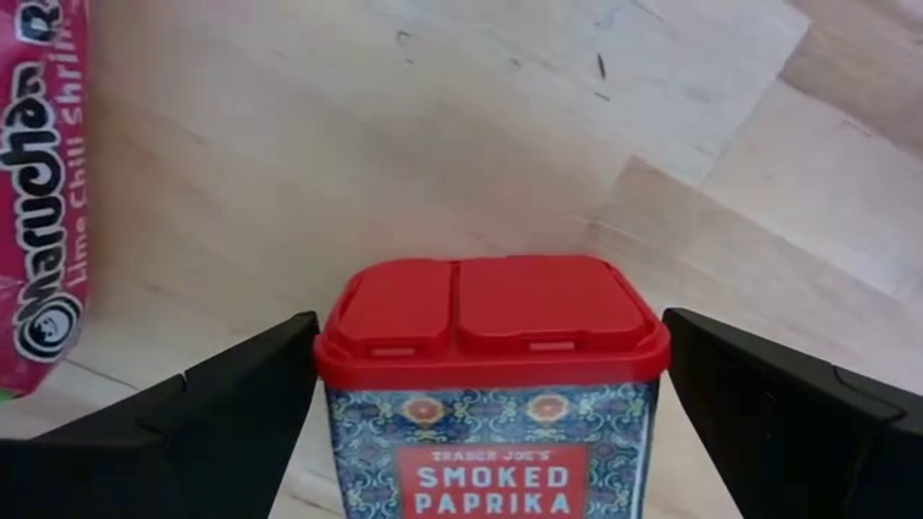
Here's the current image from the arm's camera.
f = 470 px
In this image, how far are the gripper's fingertips from the smoked paprika tin @ (492, 358)?
Answer:
The smoked paprika tin @ (492, 358) is 2.8 cm away.
What is the full left/right, up/down, forward/back move of the jaws toward the red lid @ (517, 322)?
Answer:
It needs 0.0 cm to the right, 1.4 cm up and 2.0 cm back.
